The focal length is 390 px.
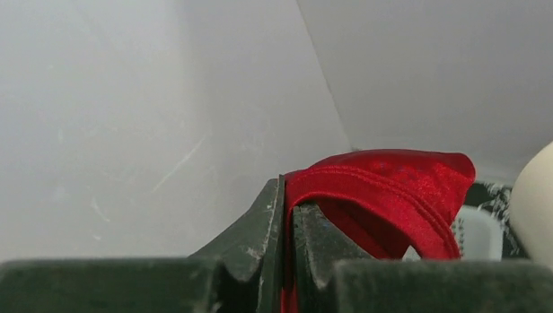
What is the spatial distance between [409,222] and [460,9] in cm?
46.5

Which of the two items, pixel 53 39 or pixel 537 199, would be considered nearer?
pixel 53 39

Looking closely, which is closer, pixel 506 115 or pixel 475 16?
pixel 475 16

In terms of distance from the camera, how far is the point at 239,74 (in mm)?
531

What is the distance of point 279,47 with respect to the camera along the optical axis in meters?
0.59

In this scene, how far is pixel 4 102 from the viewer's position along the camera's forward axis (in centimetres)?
32.4

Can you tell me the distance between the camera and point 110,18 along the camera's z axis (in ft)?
1.24

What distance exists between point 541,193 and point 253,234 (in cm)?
42.4

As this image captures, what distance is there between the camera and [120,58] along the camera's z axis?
15.55 inches

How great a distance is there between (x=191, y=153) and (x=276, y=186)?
37.2cm

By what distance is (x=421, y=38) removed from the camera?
54.9cm

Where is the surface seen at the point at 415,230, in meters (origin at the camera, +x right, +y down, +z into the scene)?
(0.046, 0.025, 0.128)

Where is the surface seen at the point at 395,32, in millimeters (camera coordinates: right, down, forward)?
(178, -185, 565)

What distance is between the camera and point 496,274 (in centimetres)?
3.2

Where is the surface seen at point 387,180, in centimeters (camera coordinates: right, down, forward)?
(3.8, 0.8, 13.2)

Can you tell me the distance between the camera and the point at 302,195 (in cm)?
12.5

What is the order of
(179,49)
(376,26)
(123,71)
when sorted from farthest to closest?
(376,26), (179,49), (123,71)

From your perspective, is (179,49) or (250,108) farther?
(250,108)

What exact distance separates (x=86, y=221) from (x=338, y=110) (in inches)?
19.84

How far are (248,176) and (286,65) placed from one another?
0.606ft

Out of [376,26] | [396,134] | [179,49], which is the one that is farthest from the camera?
[396,134]

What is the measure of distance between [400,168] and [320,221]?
0.05m

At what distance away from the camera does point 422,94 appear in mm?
627
